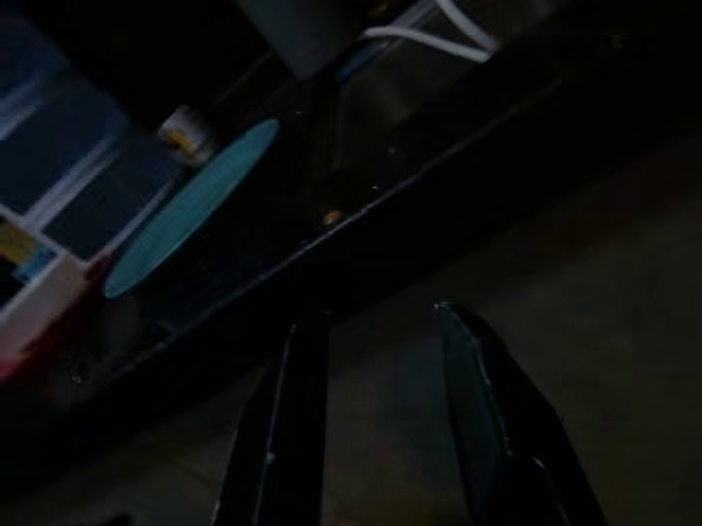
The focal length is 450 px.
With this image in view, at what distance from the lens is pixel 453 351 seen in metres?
0.09

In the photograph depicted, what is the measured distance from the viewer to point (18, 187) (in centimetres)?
60.9

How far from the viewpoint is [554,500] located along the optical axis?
60 millimetres

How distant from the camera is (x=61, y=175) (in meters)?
0.63

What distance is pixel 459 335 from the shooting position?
91mm

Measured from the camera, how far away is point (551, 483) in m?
0.06

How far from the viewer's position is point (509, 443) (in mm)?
66

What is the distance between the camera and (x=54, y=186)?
625 mm

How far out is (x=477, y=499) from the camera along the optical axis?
72mm
